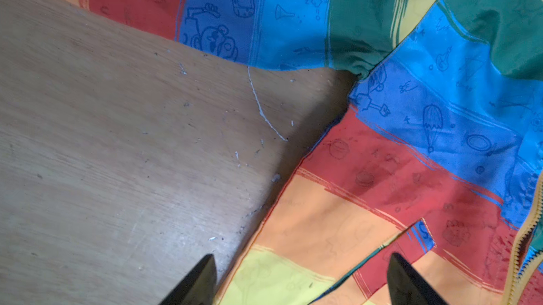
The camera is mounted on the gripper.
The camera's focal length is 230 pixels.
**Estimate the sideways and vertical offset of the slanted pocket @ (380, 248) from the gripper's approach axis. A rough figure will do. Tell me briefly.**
Shift 72 millimetres to the right and 76 millimetres down.

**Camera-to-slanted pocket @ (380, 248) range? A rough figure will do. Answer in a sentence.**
In camera coordinates, the slanted pocket @ (380, 248) has a depth of 187 millimetres.

